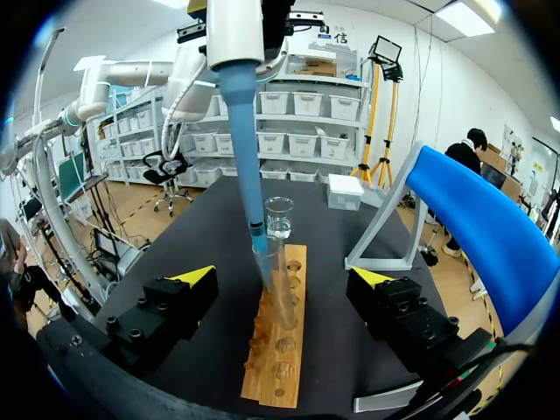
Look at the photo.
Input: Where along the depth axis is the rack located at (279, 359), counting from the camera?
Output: 13.9 centimeters
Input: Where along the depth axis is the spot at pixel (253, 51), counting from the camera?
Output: 6.4 centimeters
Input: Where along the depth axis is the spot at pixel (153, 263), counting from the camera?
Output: 32.9 centimeters
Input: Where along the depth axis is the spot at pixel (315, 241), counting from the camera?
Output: 42.8 centimeters
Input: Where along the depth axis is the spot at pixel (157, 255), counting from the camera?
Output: 35.3 centimeters
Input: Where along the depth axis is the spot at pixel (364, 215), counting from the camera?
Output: 52.4 centimeters
